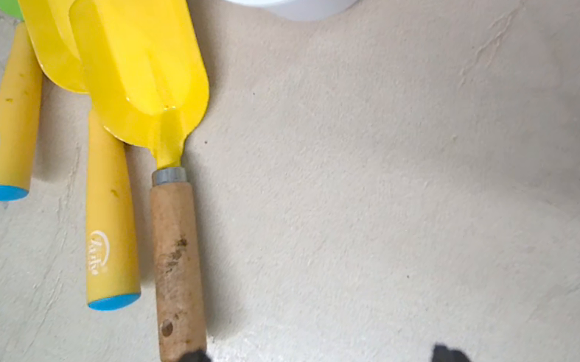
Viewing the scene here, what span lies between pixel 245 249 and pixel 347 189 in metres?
0.063

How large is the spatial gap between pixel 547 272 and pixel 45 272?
27.8cm

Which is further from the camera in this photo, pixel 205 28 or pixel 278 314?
pixel 205 28

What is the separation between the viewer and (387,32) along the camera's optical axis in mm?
247

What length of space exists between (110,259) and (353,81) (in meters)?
0.149

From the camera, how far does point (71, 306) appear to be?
312 millimetres

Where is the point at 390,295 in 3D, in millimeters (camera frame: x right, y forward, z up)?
(48, 245, -49)

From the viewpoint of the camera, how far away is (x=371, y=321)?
24.8 cm

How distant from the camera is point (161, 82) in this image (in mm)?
275

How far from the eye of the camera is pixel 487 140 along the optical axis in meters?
0.229

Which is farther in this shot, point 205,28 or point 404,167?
point 205,28

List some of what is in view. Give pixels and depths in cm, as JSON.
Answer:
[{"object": "yellow floor shovel", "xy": [148, 60], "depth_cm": 27.5}]

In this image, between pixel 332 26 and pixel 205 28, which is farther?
pixel 205 28

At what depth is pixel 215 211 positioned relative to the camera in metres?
0.280

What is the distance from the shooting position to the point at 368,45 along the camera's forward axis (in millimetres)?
250

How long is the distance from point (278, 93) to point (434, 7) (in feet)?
0.301

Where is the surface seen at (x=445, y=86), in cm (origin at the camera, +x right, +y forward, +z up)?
(7.6, 23.6, 4.4)

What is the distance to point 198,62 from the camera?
270 millimetres
